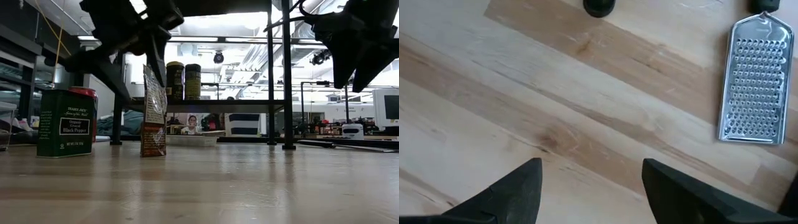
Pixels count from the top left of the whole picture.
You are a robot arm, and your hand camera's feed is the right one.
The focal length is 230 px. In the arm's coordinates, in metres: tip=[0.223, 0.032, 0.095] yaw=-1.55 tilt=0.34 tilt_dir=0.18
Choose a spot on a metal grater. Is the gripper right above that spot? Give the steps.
Metal grater: at (754, 80)
Going straight down, the gripper lands at: (589, 145)
Error right in the picture ≈ 0.149 m
Error up in the picture ≈ 0.061 m
Picture right, in the arm's axes = (cos(yaw), sin(yaw)) = (cos(-1.55), sin(-1.55)) = (0.021, -1.000)
Picture up, in the arm's axes = (-sin(yaw), cos(yaw)) = (1.000, 0.021)
Move = error right · picture right + error up · picture up = 0.149 · (0.021, -1.000) + 0.061 · (1.000, 0.021) = (0.064, -0.148) m
Target = tip + move = (0.223, 0.032) + (0.064, -0.148) = (0.287, -0.116) m
Length of the move = √(0.064² + (-0.148)²) = 0.161 m
Lined up (within 0.02 m)? 0.161 ≥ 0.02, so no
